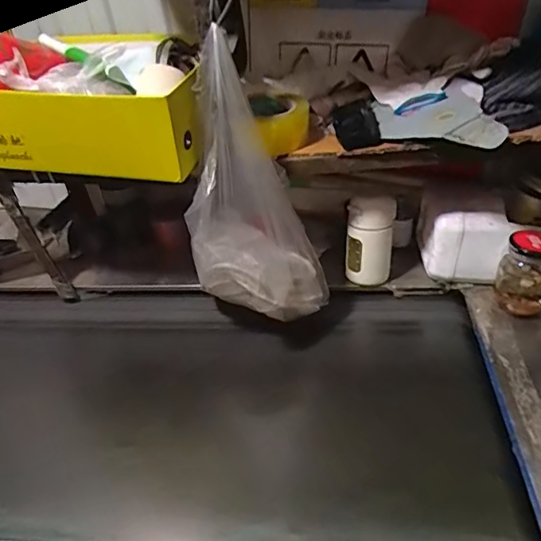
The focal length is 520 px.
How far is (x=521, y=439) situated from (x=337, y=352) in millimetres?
290

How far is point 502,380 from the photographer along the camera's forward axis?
707 mm

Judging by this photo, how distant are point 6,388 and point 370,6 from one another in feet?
3.013

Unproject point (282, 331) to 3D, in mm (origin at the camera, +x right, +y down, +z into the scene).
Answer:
(20, 96, 819)

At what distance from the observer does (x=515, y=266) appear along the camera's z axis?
0.804 m

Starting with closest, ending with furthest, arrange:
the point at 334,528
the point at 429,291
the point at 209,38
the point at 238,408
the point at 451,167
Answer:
the point at 334,528
the point at 209,38
the point at 238,408
the point at 429,291
the point at 451,167

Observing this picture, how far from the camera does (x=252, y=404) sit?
815 mm

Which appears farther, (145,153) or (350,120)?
(145,153)

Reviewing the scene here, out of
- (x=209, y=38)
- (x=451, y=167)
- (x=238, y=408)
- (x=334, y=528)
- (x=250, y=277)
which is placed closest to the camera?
(x=334, y=528)

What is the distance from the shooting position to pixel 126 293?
0.960 meters

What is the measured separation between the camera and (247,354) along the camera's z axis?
2.698 feet

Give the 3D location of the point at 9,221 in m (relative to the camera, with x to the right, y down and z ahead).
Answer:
(-0.536, -0.100, 1.063)

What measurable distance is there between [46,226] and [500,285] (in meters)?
0.763

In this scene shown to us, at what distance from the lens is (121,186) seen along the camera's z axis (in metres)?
0.976

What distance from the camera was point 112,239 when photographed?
3.630 ft

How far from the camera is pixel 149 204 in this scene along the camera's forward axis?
3.505 feet

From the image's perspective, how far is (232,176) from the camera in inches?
28.71

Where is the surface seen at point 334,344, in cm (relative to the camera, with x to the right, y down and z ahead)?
(10.3, 11.8, 83.2)

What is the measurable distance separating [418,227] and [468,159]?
0.159m

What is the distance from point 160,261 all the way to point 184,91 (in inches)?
21.35

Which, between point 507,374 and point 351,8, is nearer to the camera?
point 507,374

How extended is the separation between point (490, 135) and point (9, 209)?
72.4cm
